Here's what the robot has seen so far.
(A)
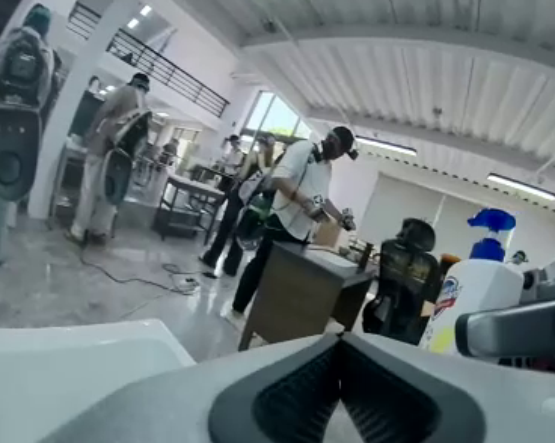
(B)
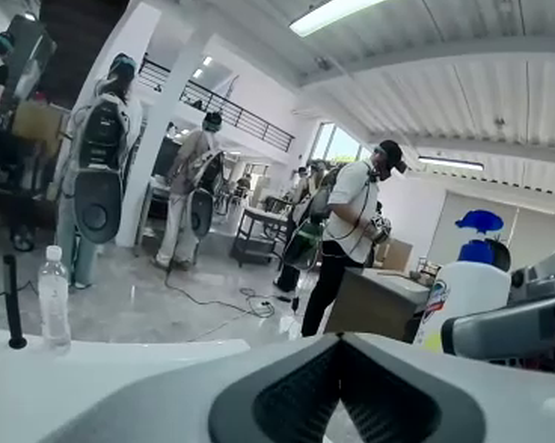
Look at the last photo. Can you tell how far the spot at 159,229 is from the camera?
Estimated at 9.2 ft.
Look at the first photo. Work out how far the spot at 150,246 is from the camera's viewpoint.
Looks like 8.3 ft.
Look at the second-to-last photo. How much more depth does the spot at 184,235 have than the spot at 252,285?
About 5.0 ft.
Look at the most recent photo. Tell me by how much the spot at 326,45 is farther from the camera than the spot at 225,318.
Roughly 1.4 ft.
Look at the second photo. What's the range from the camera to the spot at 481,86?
It's roughly 5.2 ft from the lens.
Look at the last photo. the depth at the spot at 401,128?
I'd estimate 11.1 ft.
